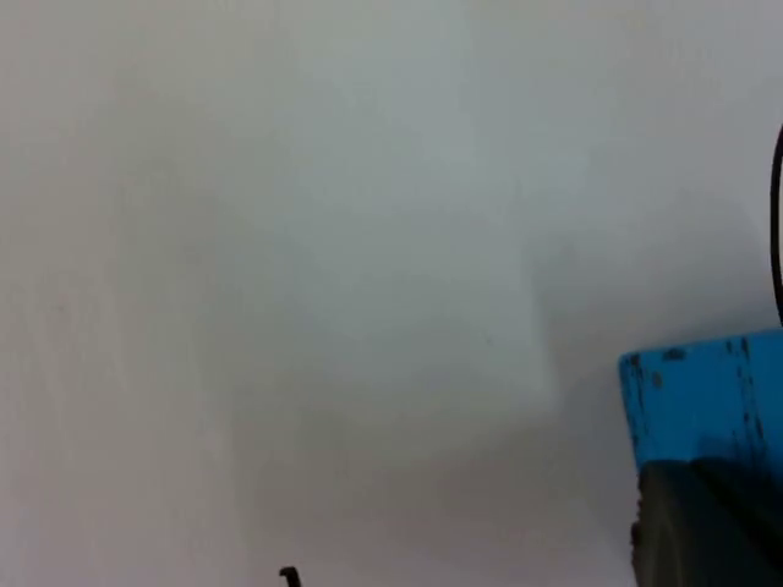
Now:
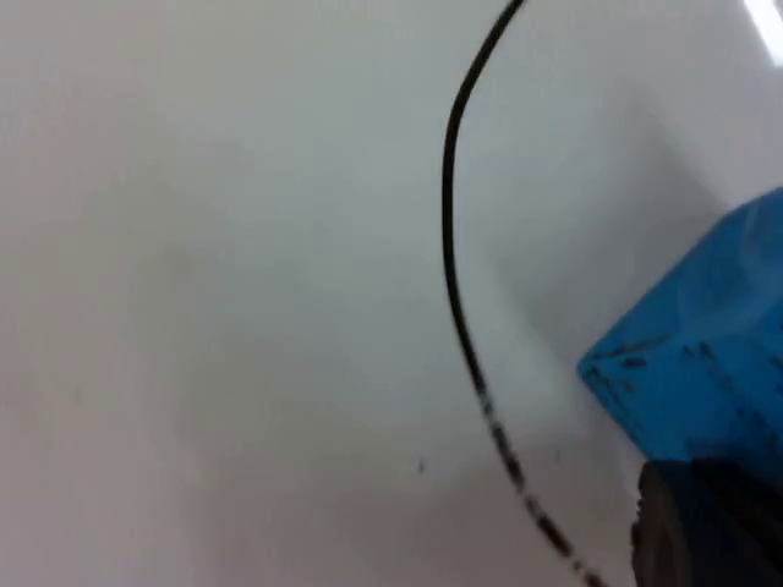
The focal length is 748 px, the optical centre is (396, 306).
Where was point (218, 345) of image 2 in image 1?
[571, 323]
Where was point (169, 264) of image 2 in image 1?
[535, 252]
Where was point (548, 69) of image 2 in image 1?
out of view
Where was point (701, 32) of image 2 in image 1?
out of view
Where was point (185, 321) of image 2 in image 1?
[546, 300]
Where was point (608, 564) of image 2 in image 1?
out of view
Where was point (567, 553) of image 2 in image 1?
out of view
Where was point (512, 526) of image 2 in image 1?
out of view
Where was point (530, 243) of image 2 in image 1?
out of view
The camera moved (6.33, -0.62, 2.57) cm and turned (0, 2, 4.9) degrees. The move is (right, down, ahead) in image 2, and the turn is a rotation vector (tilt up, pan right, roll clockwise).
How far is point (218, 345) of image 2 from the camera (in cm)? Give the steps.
In image 1: (571, 323)
Lens distortion: small
Without the rotation = (571, 323) rotated by (0, -2, -4.9) degrees = (545, 309)
Shift in x = 545 - 218 = 327 px
Pixels from centre = 545 - 396 = 149 px
Depth = (focal length · move right - pixels from centre · move ahead) / shift = (748 · 6.33 - 149 · 2.57) / 327 = (4734.84 - 382.93) / 327 = 4351.91 / 327 = 13.3 cm
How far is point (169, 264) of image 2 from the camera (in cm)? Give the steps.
In image 1: (535, 252)
Lens distortion: small
Without the rotation = (535, 252) rotated by (0, -2, -4.9) degrees = (503, 242)
Shift in x = 503 - 169 = 334 px
Pixels from centre = 503 - 396 = 107 px
Depth = (focal length · move right - pixels from centre · move ahead) / shift = (748 · 6.33 - 107 · 2.57) / 334 = (4734.84 - 274.99) / 334 = 4459.85 / 334 = 13.4 cm
